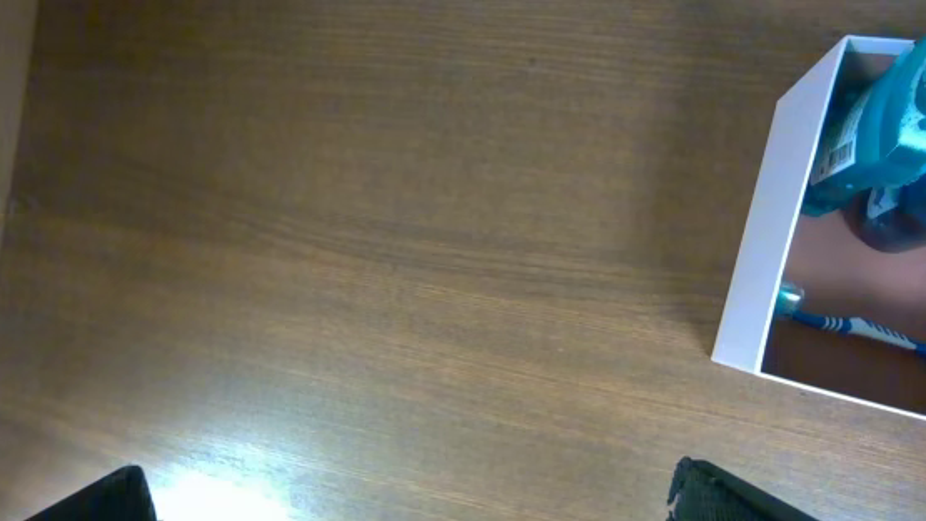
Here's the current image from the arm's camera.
the toothbrush at [850, 326] along-axis offset from the gripper tips (inches): 10
the toothbrush at [850, 326] side relative to gripper (left/right): right
